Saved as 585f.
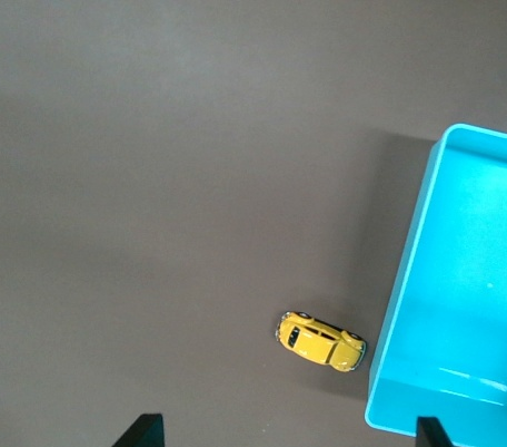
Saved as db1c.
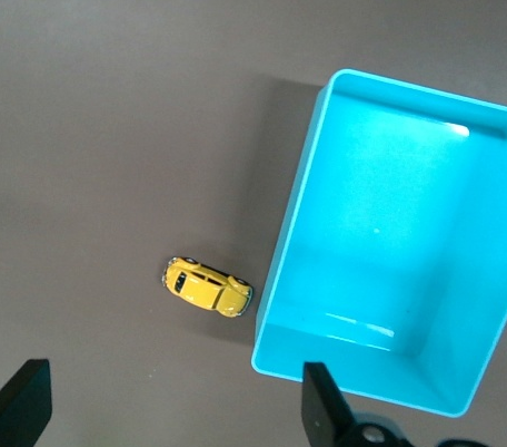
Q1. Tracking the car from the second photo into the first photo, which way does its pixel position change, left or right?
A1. right

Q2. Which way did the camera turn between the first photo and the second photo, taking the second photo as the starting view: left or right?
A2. left

